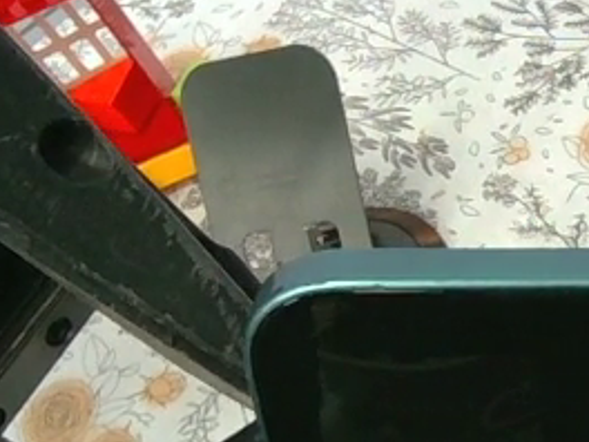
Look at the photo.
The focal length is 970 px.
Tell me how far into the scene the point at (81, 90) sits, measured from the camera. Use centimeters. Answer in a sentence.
Measured from the camera, the point at (81, 90) is 53.4 cm away.
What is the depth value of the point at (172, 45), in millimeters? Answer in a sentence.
The z-distance from the camera to the point at (172, 45) is 639 mm.
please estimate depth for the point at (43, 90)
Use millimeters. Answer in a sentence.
The estimated depth of the point at (43, 90) from the camera is 139 mm.
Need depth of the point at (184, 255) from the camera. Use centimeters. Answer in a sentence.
The distance from the camera to the point at (184, 255) is 14.4 cm.
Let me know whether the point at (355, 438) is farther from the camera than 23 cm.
Nope
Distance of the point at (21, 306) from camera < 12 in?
Yep
